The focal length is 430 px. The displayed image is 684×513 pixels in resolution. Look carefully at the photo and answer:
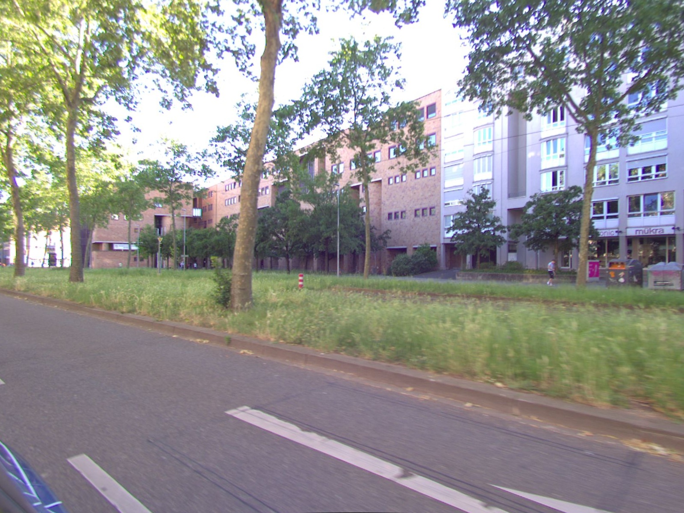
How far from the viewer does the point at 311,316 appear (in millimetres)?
8830

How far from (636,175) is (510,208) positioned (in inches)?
423

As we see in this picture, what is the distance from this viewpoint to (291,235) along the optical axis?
4276 centimetres

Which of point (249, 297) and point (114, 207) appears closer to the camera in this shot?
point (249, 297)

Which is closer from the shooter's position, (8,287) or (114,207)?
(8,287)

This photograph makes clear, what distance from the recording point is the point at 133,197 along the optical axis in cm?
4587

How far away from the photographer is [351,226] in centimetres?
4270

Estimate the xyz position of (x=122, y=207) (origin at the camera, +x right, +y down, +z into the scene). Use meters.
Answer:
(-24.73, -5.41, 49.03)

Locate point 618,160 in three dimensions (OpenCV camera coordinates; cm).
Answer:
(2133, -723, 3208)

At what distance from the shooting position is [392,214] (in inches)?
2097

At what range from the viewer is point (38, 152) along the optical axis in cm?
2667

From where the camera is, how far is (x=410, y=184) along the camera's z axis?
50.8 meters

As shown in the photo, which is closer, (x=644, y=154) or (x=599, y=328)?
(x=599, y=328)

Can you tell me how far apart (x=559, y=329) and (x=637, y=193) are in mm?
31623

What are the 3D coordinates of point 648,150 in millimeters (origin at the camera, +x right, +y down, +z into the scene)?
(22553, -7591, 30591)

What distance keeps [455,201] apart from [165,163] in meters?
29.2

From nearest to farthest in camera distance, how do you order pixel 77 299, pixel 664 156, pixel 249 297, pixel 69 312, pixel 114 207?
pixel 249 297
pixel 69 312
pixel 77 299
pixel 664 156
pixel 114 207

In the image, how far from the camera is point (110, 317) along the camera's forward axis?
11.2 m

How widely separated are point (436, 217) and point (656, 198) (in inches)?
830

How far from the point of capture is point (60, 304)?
1427 centimetres

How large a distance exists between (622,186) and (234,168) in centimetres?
2950

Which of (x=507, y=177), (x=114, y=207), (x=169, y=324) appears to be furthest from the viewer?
(x=114, y=207)

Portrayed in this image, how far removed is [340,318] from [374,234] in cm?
4933
